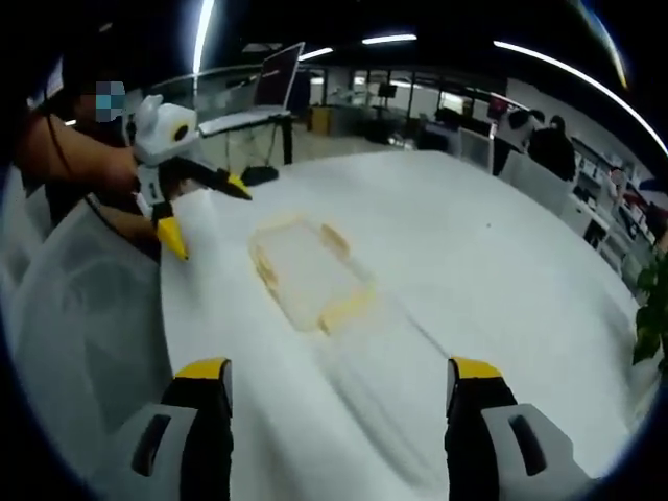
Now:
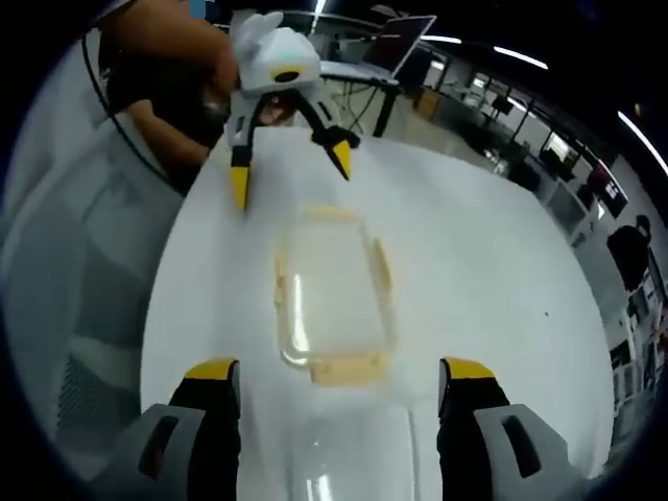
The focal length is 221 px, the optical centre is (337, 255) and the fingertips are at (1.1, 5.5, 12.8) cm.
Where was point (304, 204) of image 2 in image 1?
[256, 225]
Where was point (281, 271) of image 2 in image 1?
[267, 267]
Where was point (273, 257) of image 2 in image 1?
[253, 264]
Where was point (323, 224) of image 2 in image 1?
[277, 232]
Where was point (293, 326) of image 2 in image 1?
[291, 302]
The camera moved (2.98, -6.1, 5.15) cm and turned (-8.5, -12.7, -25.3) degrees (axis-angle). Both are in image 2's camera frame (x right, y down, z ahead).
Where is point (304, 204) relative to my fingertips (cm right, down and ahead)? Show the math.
Match in image 1: (256, 225)
Lens distortion: small
Without the rotation = (256, 225) rotated by (8.5, 12.7, 25.3) degrees = (332, 172)
Parallax in y = 172 - 204 = -32 px
Pixels from centre = 172 - 255 = -83 px
Depth = (focal length * move down - pixels from centre * move ahead) / parallax = (221 * (-6.1) - (-83) * 5.15) / (-32) = (-1348.1 - (-427.45)) / (-32) = -920.65 / (-32) = 28.8 cm
Right of the camera ≈ -4.4 cm
Down from the camera ≈ -6.9 cm
From the fingertips = (right, down, depth) - fingertips = (-4.4, -6.9, 28.8) - (1.1, 5.5, 12.8) = (-5.5, -12.4, 16.0) cm
Between the fingers? no
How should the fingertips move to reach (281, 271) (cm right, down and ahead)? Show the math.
Match in image 1: (267, 267)
Lens distortion: small
Without the rotation = (267, 267) rotated by (8.5, 12.7, 25.3) degrees = (325, 216)
Parallax in y = 216 - 271 = -55 px
Pixels from centre = 216 - 255 = -39 px
Depth = (focal length * move down - pixels from centre * move ahead) / parallax = (221 * (-6.1) - (-39) * 5.15) / (-55) = (-1348.1 - (-200.85)) / (-55) = -1147.25 / (-55) = 20.9 cm
Right of the camera = (x - centre x) * depth / focal length = (281 - 337) * 20.9 / 221 = -5.3 cm
Down from the camera = (y - centre y) * depth / focal length = (271 - 255) * 20.9 / 221 = 1.5 cm
From the fingertips = (right, down, depth) - fingertips = (-5.3, 1.5, 20.9) - (1.1, 5.5, 12.8) = (-6.4, -4.0, 8.1) cm
Between the fingers? no
